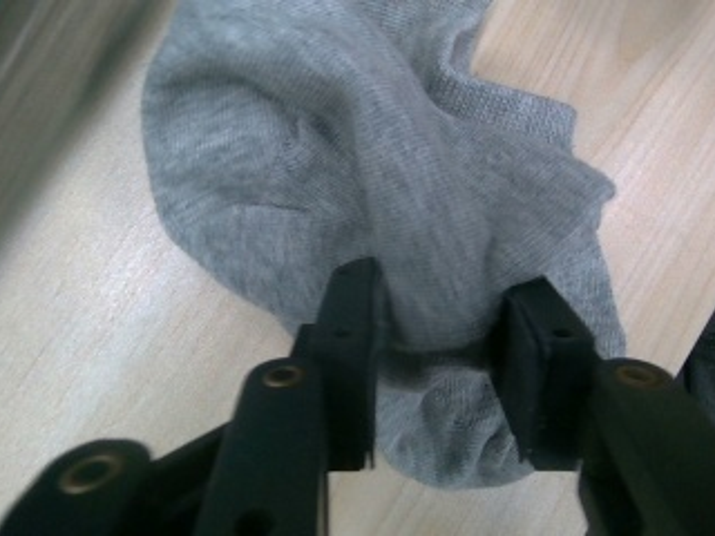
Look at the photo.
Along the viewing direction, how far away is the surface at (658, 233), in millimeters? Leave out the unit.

144

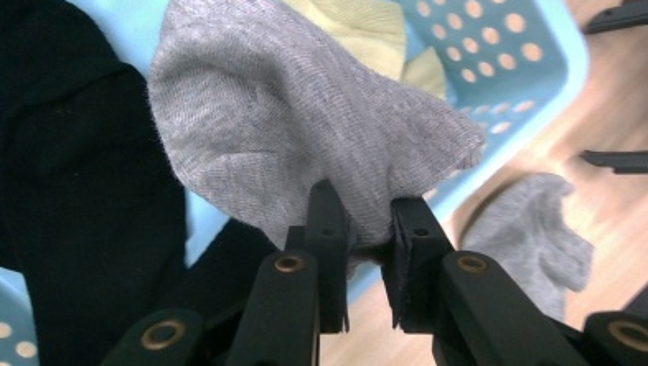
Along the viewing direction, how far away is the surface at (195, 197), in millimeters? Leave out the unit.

201

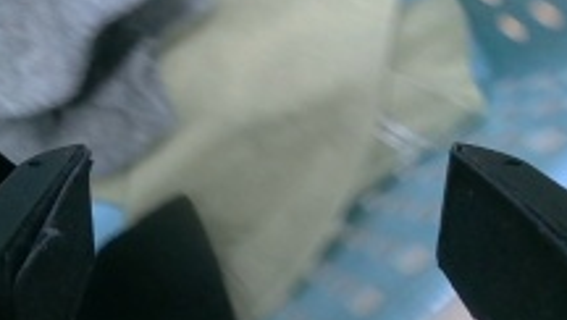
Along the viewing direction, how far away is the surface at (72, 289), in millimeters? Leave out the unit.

85

